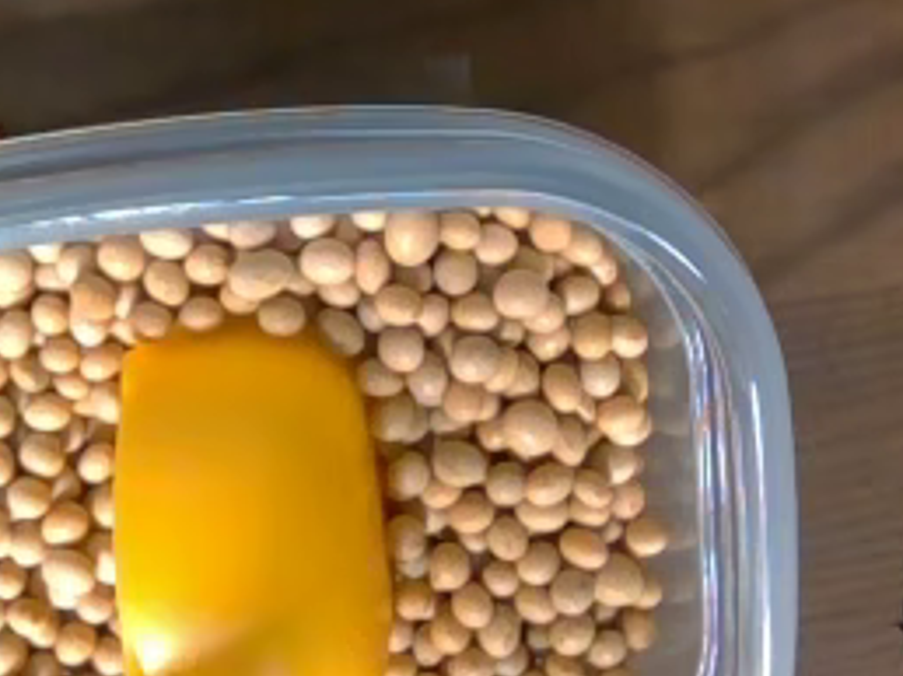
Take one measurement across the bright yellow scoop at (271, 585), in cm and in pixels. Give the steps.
Actual size ≈ 3.8 cm
Endpoints: (117, 587), (390, 584)
Apparent size = sqrt((390 - 117)^2 + (587 - 584)^2) = 273 px
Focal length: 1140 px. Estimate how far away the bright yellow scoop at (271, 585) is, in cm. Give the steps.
Distance = focal length * actual size / apparent size = 1140 * 3.8 / 273 = 15.9 cm
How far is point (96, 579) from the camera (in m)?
0.166
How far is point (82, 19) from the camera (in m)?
0.202
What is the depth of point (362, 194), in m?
0.142
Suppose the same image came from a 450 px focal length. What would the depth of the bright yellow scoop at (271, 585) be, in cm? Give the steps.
Distance = focal length * actual size / apparent size = 450 * 3.8 / 273 = 6.3 cm
